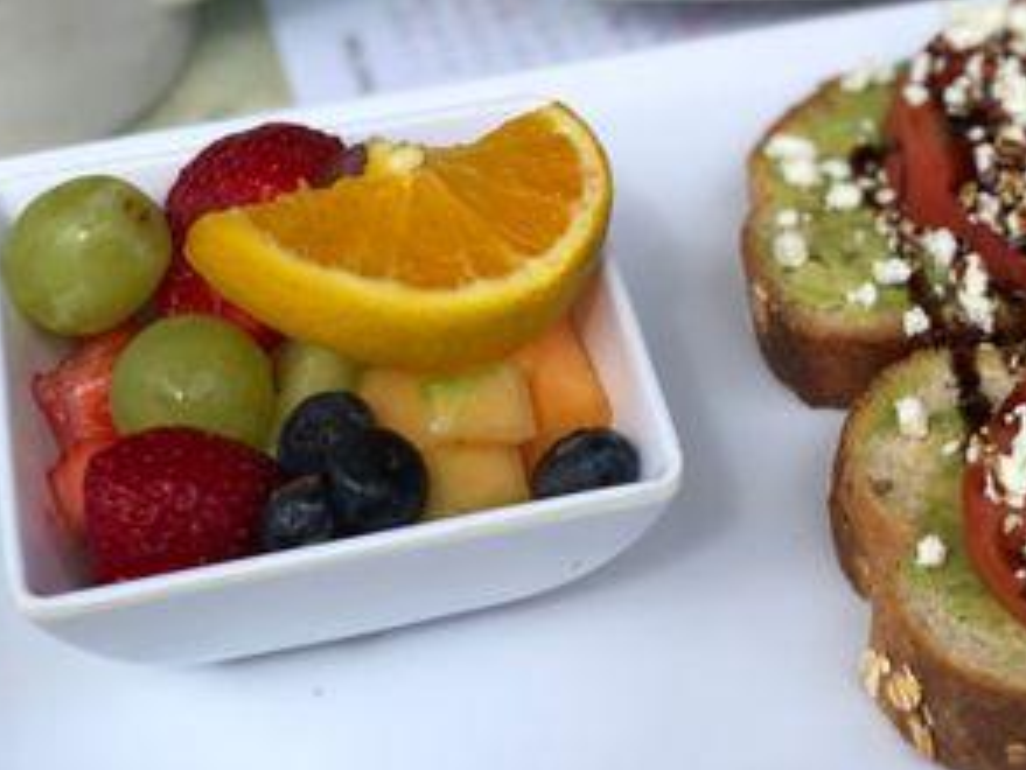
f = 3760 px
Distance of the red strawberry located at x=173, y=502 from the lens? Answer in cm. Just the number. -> 55.4
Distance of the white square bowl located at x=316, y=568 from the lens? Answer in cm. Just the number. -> 55.4
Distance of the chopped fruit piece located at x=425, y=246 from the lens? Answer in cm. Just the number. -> 58.3
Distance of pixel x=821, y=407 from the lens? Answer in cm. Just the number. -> 63.2
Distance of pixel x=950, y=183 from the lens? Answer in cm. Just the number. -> 63.3
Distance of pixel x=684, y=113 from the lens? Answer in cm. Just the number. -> 68.6
